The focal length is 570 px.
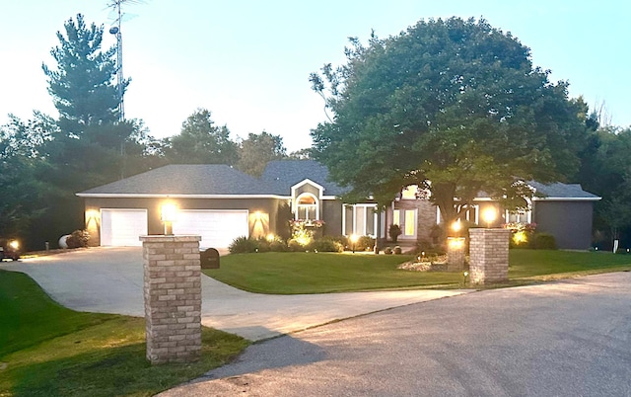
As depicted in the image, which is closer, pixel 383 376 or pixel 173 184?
pixel 383 376

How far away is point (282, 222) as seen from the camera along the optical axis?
30.8m

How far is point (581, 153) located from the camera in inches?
1507

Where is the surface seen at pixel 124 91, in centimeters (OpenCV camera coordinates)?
(-1517, -851, 4500)

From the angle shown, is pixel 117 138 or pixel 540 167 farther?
pixel 117 138

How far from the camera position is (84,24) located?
4088 centimetres

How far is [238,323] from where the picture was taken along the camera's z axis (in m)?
9.52

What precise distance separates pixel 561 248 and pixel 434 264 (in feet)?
44.4

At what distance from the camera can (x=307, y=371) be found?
6305 mm

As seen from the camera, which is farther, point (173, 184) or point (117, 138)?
point (117, 138)

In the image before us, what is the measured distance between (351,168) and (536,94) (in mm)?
6962

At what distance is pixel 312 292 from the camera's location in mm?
14852

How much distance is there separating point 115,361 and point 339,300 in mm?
5914

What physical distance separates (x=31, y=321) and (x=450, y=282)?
10.6 meters

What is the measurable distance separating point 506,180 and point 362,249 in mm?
10288

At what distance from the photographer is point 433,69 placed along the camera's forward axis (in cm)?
2008

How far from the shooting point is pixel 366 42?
4600 centimetres

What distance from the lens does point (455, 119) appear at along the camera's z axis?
61.2 ft

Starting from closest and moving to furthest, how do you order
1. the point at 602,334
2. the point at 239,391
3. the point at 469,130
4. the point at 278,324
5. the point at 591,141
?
the point at 239,391, the point at 602,334, the point at 278,324, the point at 469,130, the point at 591,141

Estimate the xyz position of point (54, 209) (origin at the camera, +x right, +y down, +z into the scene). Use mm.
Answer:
(-15307, 666, 33219)

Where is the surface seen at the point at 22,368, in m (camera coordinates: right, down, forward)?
(-3.93, 2.28, 7.59)

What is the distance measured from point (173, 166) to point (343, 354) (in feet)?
93.4

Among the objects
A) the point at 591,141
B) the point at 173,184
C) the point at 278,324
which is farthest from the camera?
the point at 591,141
